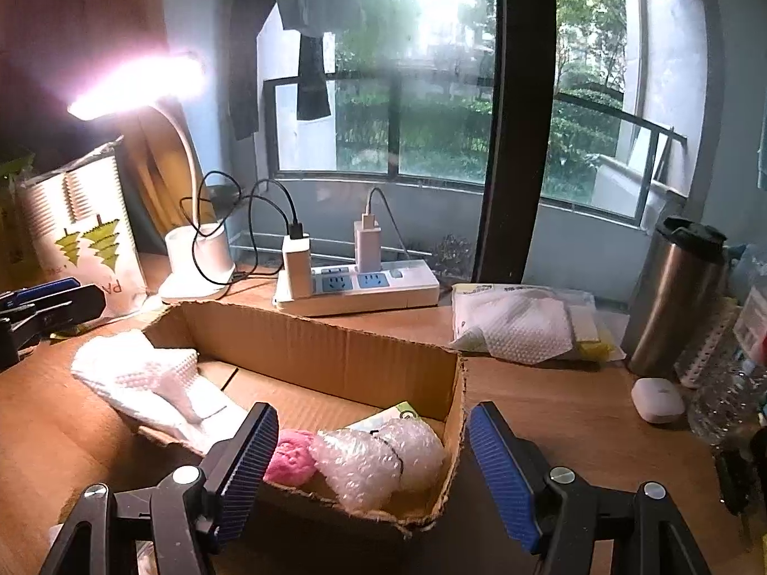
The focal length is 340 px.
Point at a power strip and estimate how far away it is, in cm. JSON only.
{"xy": [405, 284], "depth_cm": 39.2}
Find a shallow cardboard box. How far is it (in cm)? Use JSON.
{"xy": [327, 377], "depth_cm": 27.6}
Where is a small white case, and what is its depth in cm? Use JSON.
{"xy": [658, 402], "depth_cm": 23.1}
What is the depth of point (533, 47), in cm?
28.7
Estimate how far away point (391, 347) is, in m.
0.246
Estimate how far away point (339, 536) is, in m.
0.185
